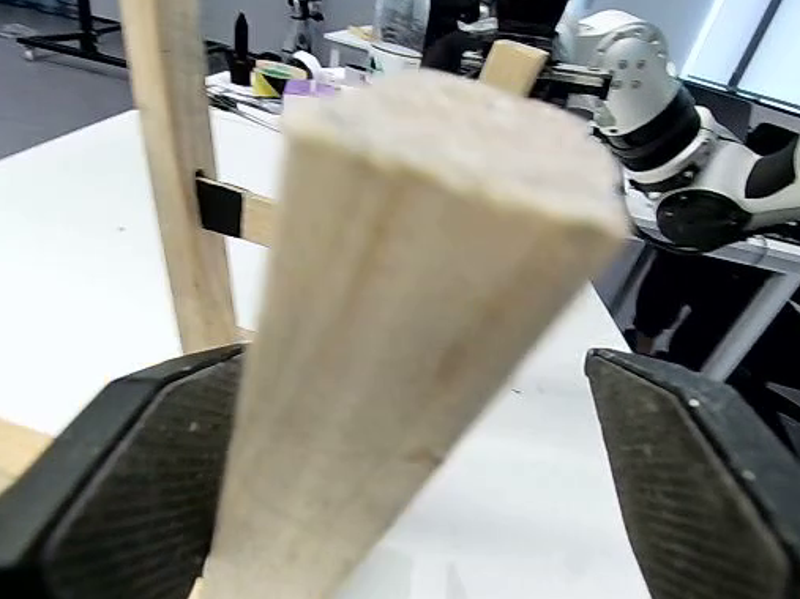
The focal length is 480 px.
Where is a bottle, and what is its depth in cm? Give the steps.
Position in the image: (398, 24)
Edges: (376, 1), (427, 8)
Size in the image = √((427 − 376)² + (8 − 1)²) = 51 px
Actual size ≈ 8.0 cm
Distance = focal length × actual size ÷ size in the image = 480 × 8.0 ÷ 51 = 75.3 cm
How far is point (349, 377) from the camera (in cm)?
6.3
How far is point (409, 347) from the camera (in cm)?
5.9
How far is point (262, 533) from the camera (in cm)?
8.3
